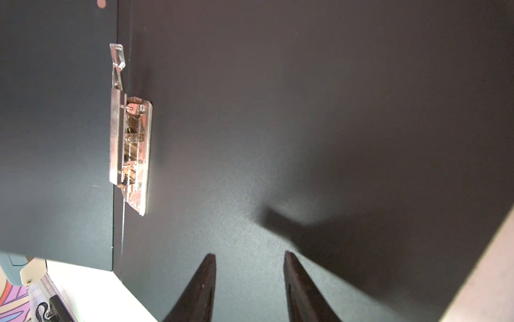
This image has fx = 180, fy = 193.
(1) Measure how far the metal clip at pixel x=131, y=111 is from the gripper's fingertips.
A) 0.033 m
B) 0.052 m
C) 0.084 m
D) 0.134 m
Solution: D
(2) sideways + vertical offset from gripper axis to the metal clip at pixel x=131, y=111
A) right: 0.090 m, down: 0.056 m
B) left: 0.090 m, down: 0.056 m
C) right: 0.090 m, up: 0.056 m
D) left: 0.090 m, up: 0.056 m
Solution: D
